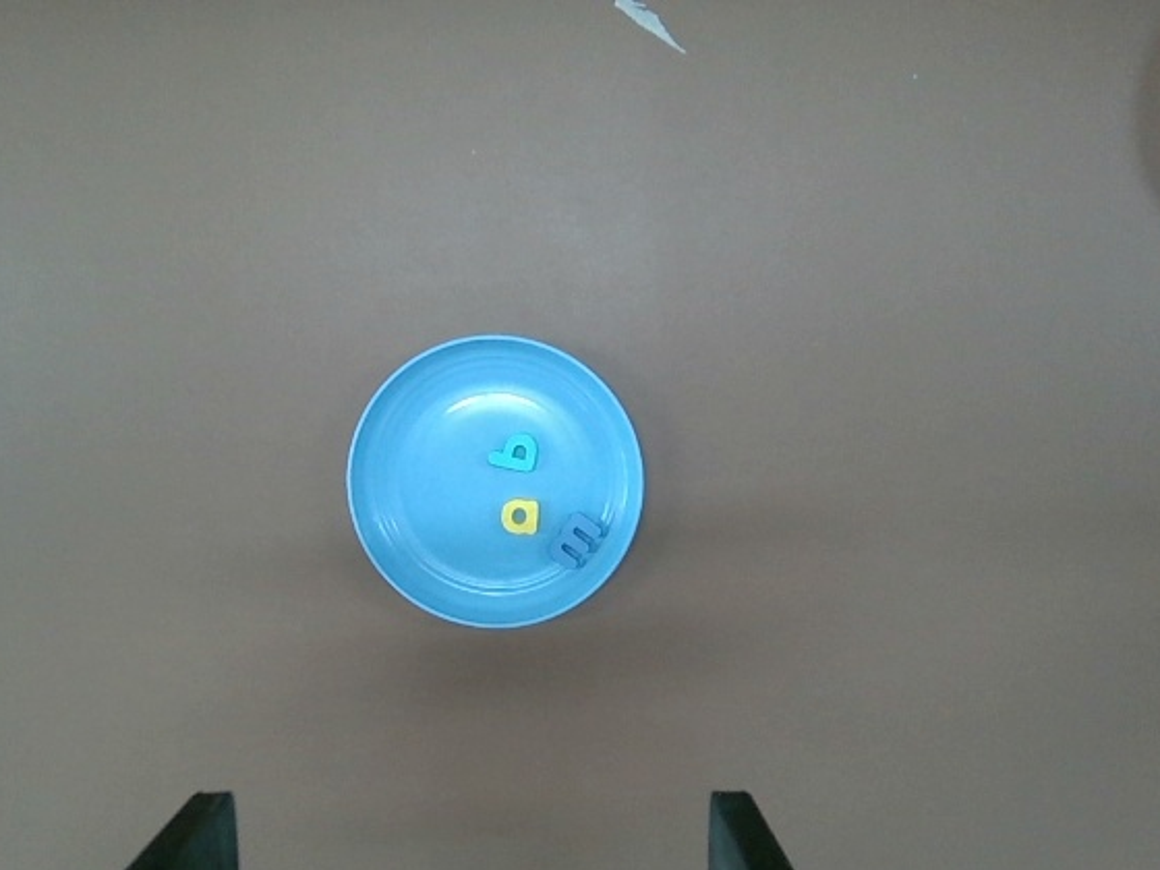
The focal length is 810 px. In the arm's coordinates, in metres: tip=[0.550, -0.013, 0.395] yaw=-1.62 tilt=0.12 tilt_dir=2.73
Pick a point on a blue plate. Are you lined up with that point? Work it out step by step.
Blue plate: pixel (494, 481)
Spot straight below the gripper: (536, 480)
Gap right in the image ~ -0.029 m
Gap up in the image ~ 0.000 m
Image right, in the arm's axes = (cos(yaw), sin(yaw)) = (cos(-1.62), sin(-1.62)) = (-0.049, -0.999)
Image up, in the arm's axes = (-sin(yaw), cos(yaw)) = (0.999, -0.049)
Move = gap right * image right + gap up * image up = -0.029 * (-0.049, -0.999) + 0.000 * (0.999, -0.049) = (0.001, 0.029) m
Goal = tip + move = (0.550, -0.013) + (0.001, 0.029) = (0.551, 0.016) m
Distance to move = sqrt(0.001**2 + 0.029**2) = 0.029 m
Lined up (within 0.02 m)? 0.029 >= 0.02, so no
